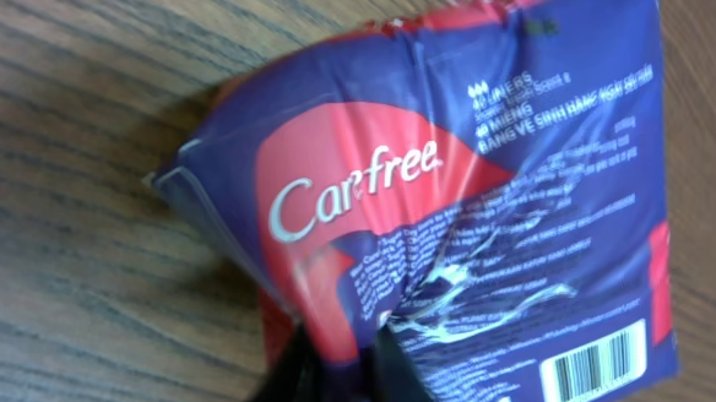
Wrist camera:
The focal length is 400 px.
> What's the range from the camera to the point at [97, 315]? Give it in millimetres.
about 113 mm
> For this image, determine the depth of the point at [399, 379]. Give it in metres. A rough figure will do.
about 0.06 m
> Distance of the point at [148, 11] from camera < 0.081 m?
no
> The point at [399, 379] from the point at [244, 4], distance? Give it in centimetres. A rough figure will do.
about 11 cm
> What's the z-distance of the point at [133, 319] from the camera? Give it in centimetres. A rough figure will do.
about 12 cm
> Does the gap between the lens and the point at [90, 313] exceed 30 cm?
no
